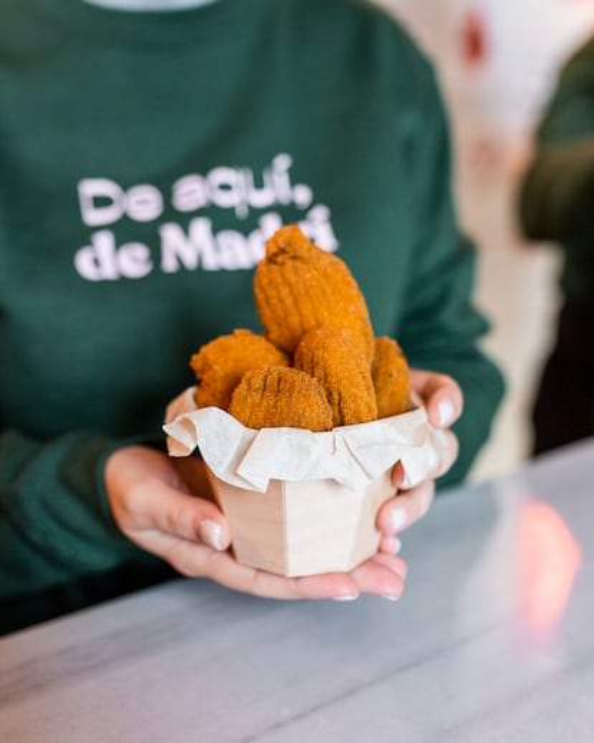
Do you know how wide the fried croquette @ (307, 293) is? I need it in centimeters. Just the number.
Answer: 5.8
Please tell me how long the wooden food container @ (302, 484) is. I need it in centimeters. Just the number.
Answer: 14.0
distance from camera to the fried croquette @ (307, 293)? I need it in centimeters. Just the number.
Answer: 65.0
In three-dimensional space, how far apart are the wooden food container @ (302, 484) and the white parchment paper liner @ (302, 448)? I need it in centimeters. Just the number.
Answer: 2.5
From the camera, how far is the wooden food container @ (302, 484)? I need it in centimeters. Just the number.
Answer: 61.4
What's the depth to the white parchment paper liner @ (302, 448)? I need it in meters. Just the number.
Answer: 0.598
